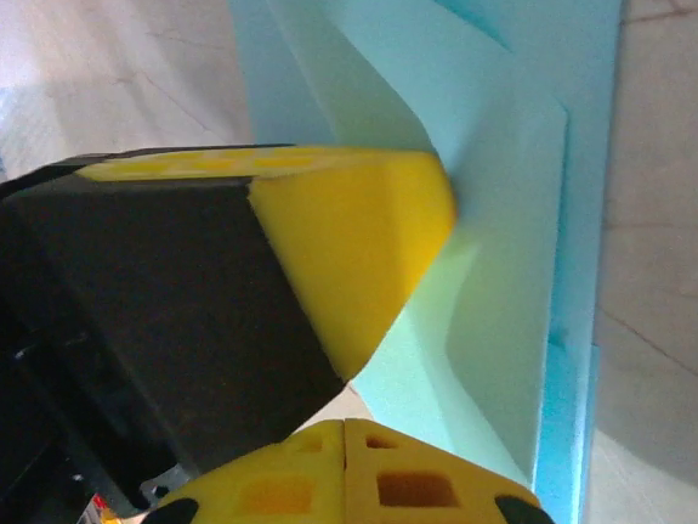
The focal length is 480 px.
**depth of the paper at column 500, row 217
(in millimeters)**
I'd say 88 millimeters.

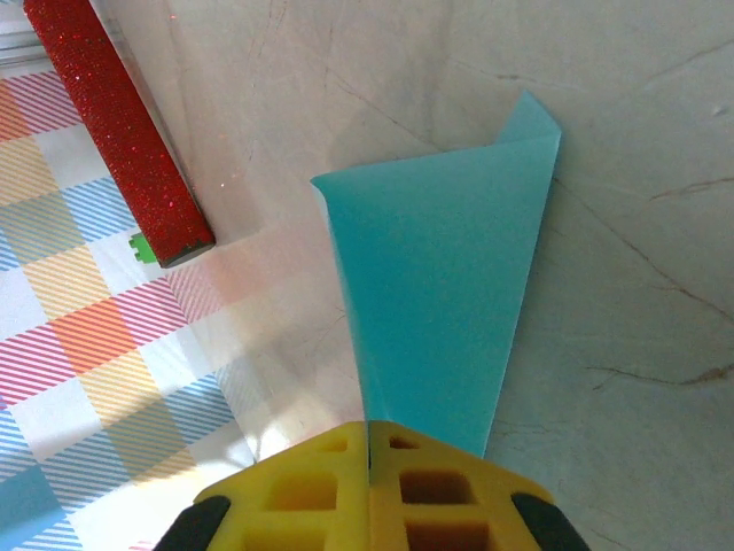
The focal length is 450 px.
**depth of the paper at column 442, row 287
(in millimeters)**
I'd say 99 millimeters.

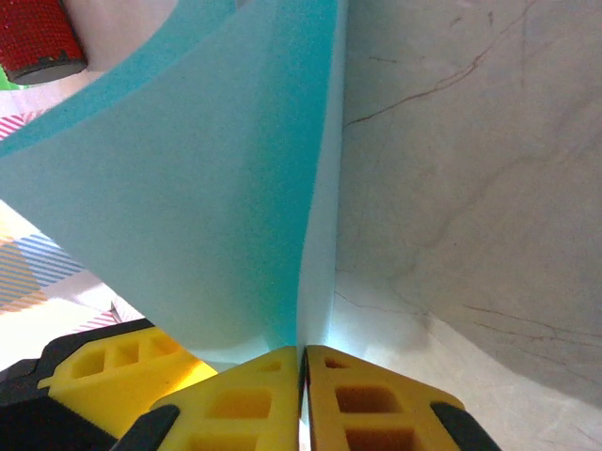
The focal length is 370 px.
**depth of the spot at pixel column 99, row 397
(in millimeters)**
I'd say 118 millimeters.

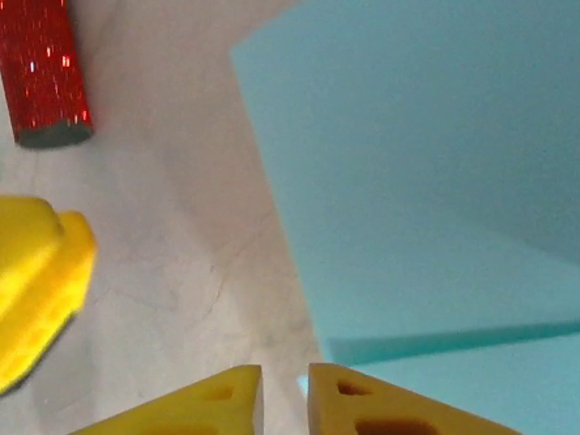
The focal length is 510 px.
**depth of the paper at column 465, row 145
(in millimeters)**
I'd say 138 millimeters.

